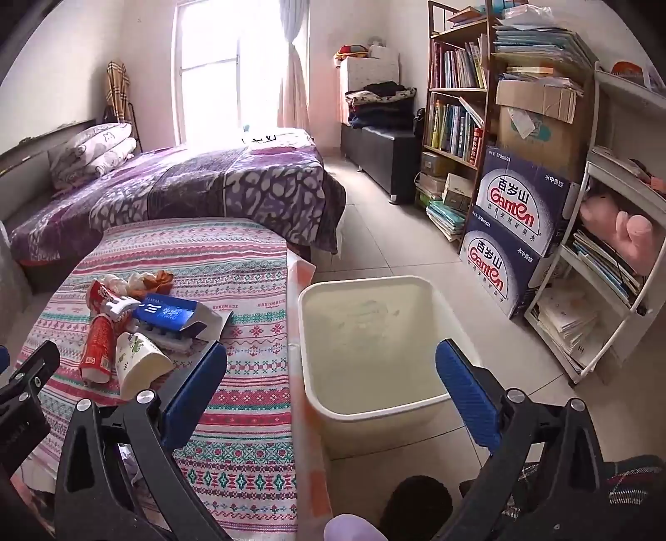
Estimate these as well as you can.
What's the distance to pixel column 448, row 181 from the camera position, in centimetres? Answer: 98 cm
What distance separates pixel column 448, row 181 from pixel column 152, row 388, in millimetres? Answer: 1161 mm
